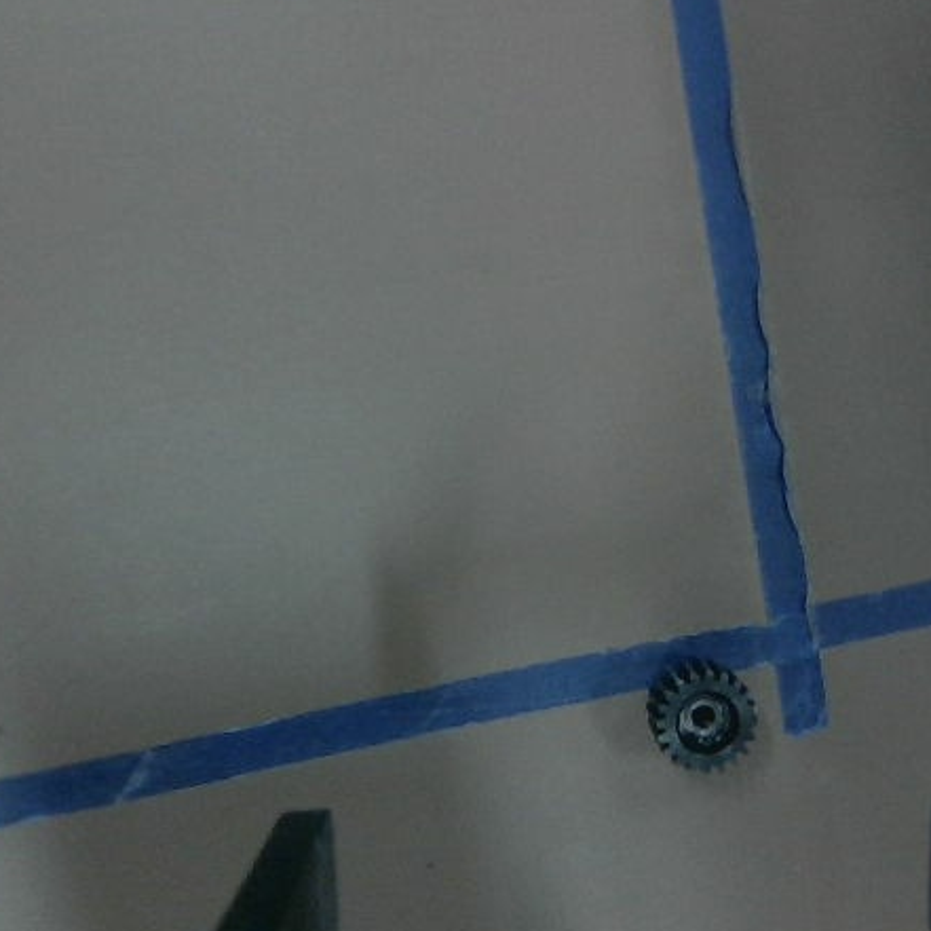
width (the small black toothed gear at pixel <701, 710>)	0.021 m
